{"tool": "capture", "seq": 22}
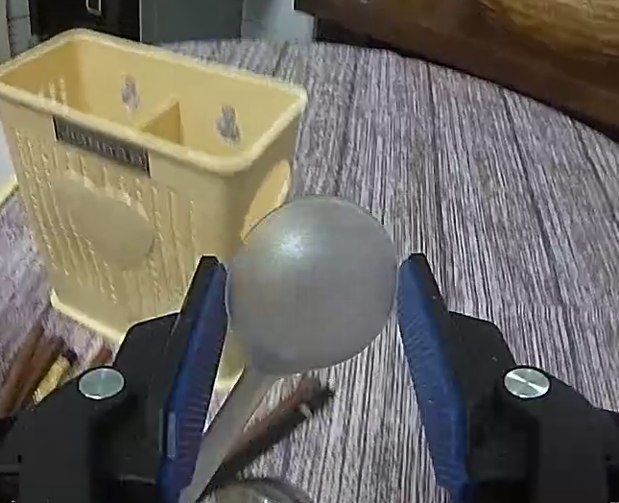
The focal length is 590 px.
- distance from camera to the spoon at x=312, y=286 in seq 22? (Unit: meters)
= 0.124
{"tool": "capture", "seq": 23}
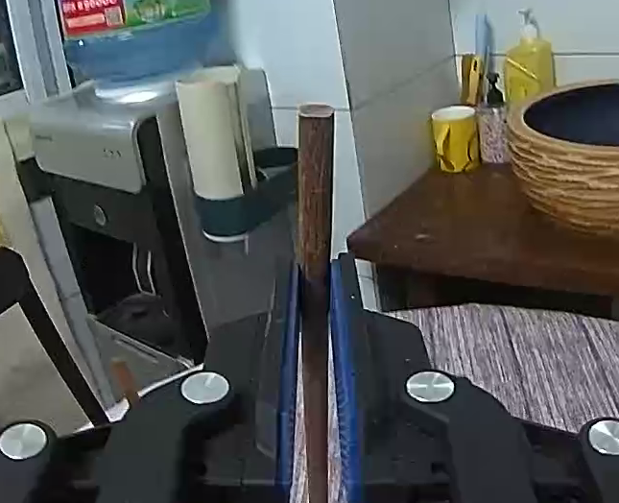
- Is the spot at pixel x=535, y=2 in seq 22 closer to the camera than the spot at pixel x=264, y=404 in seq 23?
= nope
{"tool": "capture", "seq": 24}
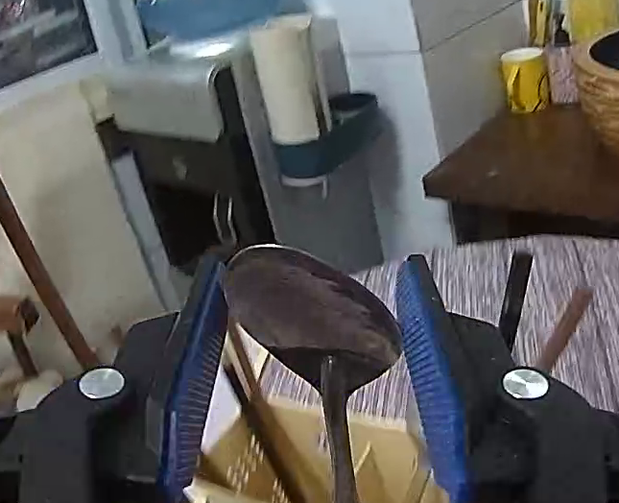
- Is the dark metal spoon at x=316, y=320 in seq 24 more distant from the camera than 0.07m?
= yep
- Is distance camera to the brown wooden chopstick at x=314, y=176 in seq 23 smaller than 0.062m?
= nope
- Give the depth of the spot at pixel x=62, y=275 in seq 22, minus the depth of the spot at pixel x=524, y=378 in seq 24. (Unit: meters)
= 0.233
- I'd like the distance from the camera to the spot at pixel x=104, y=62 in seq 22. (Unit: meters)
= 0.289
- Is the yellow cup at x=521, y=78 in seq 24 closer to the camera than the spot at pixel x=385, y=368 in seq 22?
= nope
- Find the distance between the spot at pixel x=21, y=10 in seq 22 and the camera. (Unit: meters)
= 0.967
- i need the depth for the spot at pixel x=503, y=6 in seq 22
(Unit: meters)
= 0.723
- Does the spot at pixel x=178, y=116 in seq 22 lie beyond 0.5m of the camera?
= nope
